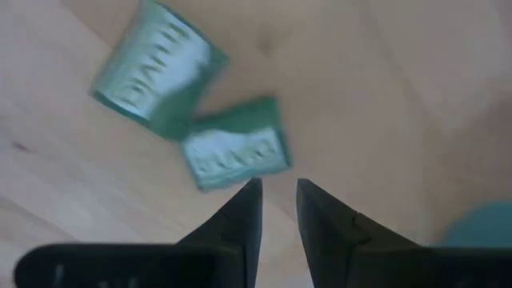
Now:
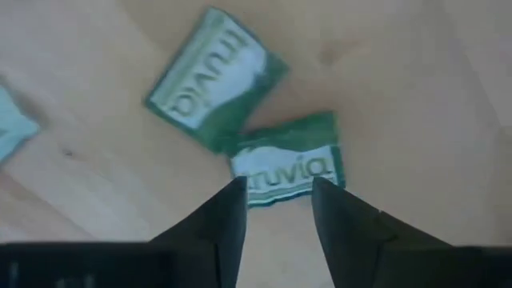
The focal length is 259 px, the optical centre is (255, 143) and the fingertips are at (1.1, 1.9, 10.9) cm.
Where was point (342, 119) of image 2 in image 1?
[283, 106]
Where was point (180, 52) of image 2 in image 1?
[122, 44]
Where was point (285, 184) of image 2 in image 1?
[235, 164]
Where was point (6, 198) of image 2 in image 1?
out of view
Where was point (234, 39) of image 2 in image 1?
[175, 32]
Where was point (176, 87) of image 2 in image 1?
[121, 77]
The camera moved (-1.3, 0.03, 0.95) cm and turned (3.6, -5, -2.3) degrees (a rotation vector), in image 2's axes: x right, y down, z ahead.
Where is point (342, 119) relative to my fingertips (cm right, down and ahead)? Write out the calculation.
Same point in image 1: (283, 106)
Lens distortion: small
Corrected for the turn = (283, 106) rotated by (-3.6, 5, 2.3) degrees = (307, 124)
Shift in x = 307 - 342 = -35 px
Pixels from centre = 307 - 255 = 52 px
Depth = (focal length * move right - pixels from centre * move ahead) / shift = (259 * (-1.3) - 52 * 0.95) / (-35) = (-336.7 - 49.4) / (-35) = -386.1 / (-35) = 11.0 cm
Right of the camera = (x - centre x) * depth / focal length = (342 - 255) * 11.0 / 259 = 3.7 cm
Down from the camera = (y - centre y) * depth / focal length = (119 - 143) * 11.0 / 259 = -1.0 cm
From the fingertips = (right, down, depth) - fingertips = (3.7, -1.0, 11.0) - (1.1, 1.9, 10.9) = (2.6, -2.9, 0.1) cm
Is that point where the fingertips would close? no
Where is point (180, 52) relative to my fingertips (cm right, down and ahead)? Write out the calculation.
Same point in image 1: (122, 44)
Lens distortion: small
Corrected for the turn = (122, 44) rotated by (-3.6, 5, 2.3) degrees = (155, 61)
Shift in x = 155 - 180 = -25 px
Pixels from centre = 155 - 255 = -100 px
Depth = (focal length * move right - pixels from centre * move ahead) / shift = (259 * (-1.3) - (-100) * 0.95) / (-25) = (-336.7 - (-95)) / (-25) = -241.7 / (-25) = 9.7 cm
Right of the camera = (x - centre x) * depth / focal length = (180 - 255) * 9.7 / 259 = -2.8 cm
Down from the camera = (y - centre y) * depth / focal length = (52 - 143) * 9.7 / 259 = -3.4 cm
From the fingertips = (right, down, depth) - fingertips = (-2.8, -3.4, 9.7) - (1.1, 1.9, 10.9) = (-3.9, -5.3, -1.2) cm
Is that point where the fingertips would close? no
